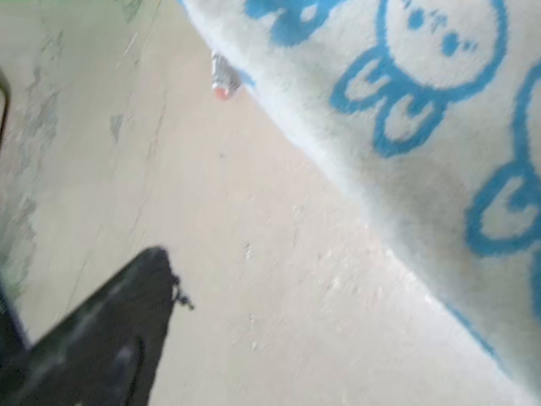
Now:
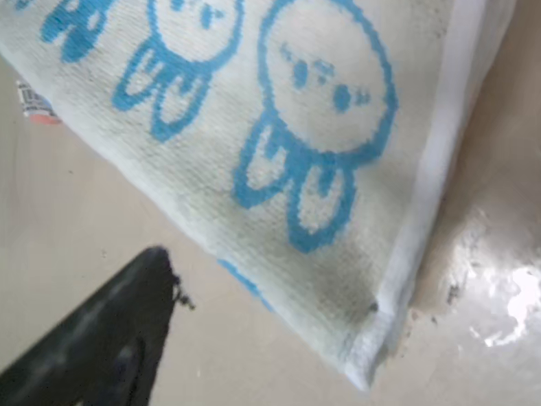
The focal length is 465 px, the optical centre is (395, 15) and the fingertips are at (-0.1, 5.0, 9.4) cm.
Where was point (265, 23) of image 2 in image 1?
[534, 71]
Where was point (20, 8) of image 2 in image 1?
out of view
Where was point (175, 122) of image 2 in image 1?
[400, 141]
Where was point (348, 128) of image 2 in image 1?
out of view
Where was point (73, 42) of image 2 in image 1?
[285, 27]
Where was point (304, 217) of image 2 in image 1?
out of view
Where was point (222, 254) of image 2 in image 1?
[453, 305]
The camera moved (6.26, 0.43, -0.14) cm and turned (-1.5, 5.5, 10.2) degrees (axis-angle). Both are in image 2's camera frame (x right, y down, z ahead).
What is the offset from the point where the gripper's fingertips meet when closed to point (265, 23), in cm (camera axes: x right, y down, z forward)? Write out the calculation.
Same point in image 1: (534, 71)
Lens distortion: small
Without the rotation = (534, 71) rotated by (1.5, -5.5, -10.2) degrees = (493, 37)
Parallax in x = 493 - 265 = 228 px
Pixels from centre = 493 - 395 = 98 px
Depth = (focal length · move right - pixels from centre · move ahead) / parallax = (465 · 6.26 - 98 · (-0.14)) / 228 = (2910.9 - (-13.72)) / 228 = 2924.62 / 228 = 12.8 cm
Right of the camera = (x - centre x) · depth / focal length = (265 - 395) · 12.8 / 465 = -3.6 cm
Down from the camera = (y - centre y) · depth / focal length = (23 - 15) · 12.8 / 465 = 0.2 cm
Offset = (right, down, depth) - fingertips = (-3.6, 0.2, 12.8) - (-0.1, 5.0, 9.4) = (-3.5, -4.8, 3.4) cm
Between the fingers? no
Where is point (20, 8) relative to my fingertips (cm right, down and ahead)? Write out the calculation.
Same point in image 1: out of view, so can't triangulate
Depth by eye ≈ 20.4 cm
Right of the camera = (x - centre x) · depth / focal length = (20 - 395) · 20.4 / 465 = -16.5 cm
Down from the camera = (y - centre y) · depth / focal length = (8 - 15) · 20.4 / 465 = -0.3 cm
Offset = (right, down, depth) - fingertips = (-16.5, -0.3, 20.4) - (-0.1, 5.0, 9.4) = (-16.4, -5.3, 11.0) cm
Between the fingers? no
